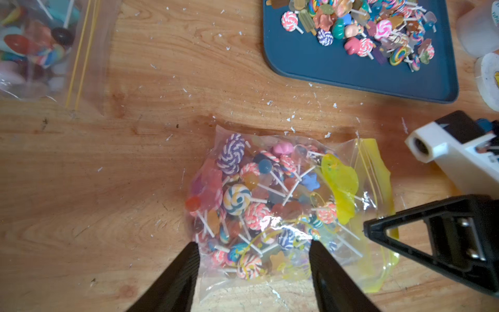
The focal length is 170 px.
How far in front of the tool tip does the ziploc bag at (279, 192) sit along the gripper's pointing direction, ignoring sideways offset?
A: 11 centimetres B: 7 centimetres C: 5 centimetres
Answer: B: 7 centimetres
How do I get my jaws over to the blue tray at (299, 59)? Need all three directions.
A: 6 centimetres to the left / 8 centimetres down / 21 centimetres forward B: 6 centimetres to the right / 8 centimetres up / 21 centimetres forward C: 6 centimetres to the left / 8 centimetres up / 21 centimetres forward D: 6 centimetres to the right / 8 centimetres down / 21 centimetres forward
Answer: B: 6 centimetres to the right / 8 centimetres up / 21 centimetres forward
Is the ziploc bag at (279, 192) right of the gripper or left of it?
A: left B: right
Answer: B: right
